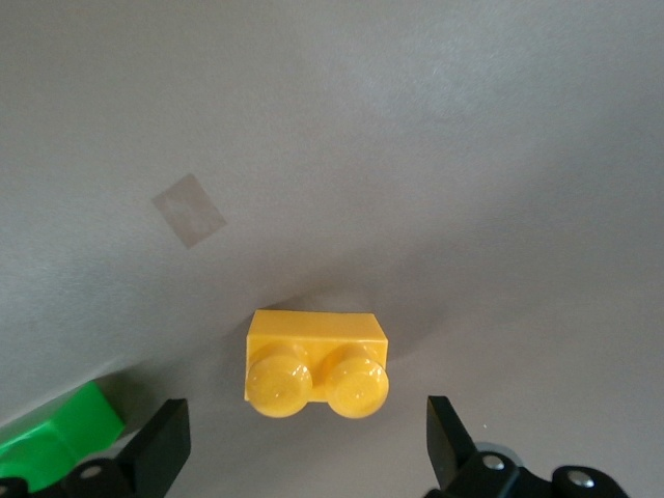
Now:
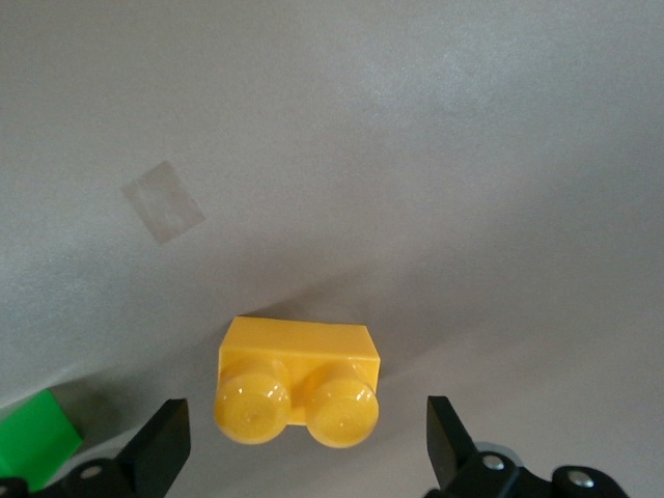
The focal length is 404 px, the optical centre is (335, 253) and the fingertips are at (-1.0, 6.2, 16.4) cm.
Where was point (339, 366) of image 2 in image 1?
[352, 348]
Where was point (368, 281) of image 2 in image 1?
[374, 273]
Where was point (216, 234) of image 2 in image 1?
[237, 237]
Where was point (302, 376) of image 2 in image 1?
[320, 357]
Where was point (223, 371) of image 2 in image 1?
[251, 356]
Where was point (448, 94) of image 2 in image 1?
[439, 104]
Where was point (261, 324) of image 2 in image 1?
[280, 315]
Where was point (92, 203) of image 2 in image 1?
[126, 214]
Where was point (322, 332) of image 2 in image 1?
[335, 320]
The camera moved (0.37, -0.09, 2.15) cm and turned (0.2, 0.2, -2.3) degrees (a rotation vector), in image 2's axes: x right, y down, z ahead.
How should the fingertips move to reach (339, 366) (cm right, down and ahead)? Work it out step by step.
Match in image 1: (352, 348)
Lens distortion: small
Corrected for the turn = (352, 348) rotated by (-0.2, -0.2, 2.3) degrees = (347, 350)
Disparity in y = 350 - 366 = -16 px
Pixels from centre = 350 - 253 = 97 px
Depth = (focal length × move down - pixels from centre × move ahead) / disparity = (404 × (-0.09) - 97 × 2.15) / (-16) = (-36.36 - 208.55) / (-16) = -244.91 / (-16) = 15.3 cm
Right of the camera = (x - centre x) × depth / focal length = (339 - 335) × 15.3 / 404 = 0.2 cm
Down from the camera = (y - centre y) × depth / focal length = (366 - 253) × 15.3 / 404 = 4.3 cm
Offset = (right, down, depth) - fingertips = (0.2, 4.3, 15.3) - (-1.0, 6.2, 16.4) = (1.2, -1.9, -1.1) cm
Would closing now pinch that exact spot? no
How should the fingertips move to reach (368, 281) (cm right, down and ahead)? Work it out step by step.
Match in image 1: (374, 273)
Lens distortion: small
Corrected for the turn = (374, 273) rotated by (-0.2, -0.2, 2.3) degrees = (372, 276)
Disparity in y = 276 - 281 = -5 px, too small to triangulate
Estimated depth ≈ 18.8 cm
Right of the camera = (x - centre x) × depth / focal length = (368 - 335) × 18.8 / 404 = 1.5 cm
Down from the camera = (y - centre y) × depth / focal length = (281 - 253) × 18.8 / 404 = 1.3 cm
Offset = (right, down, depth) - fingertips = (1.5, 1.3, 18.8) - (-1.0, 6.2, 16.4) = (2.5, -4.9, 2.4) cm
Would closing now pinch that exact spot? no
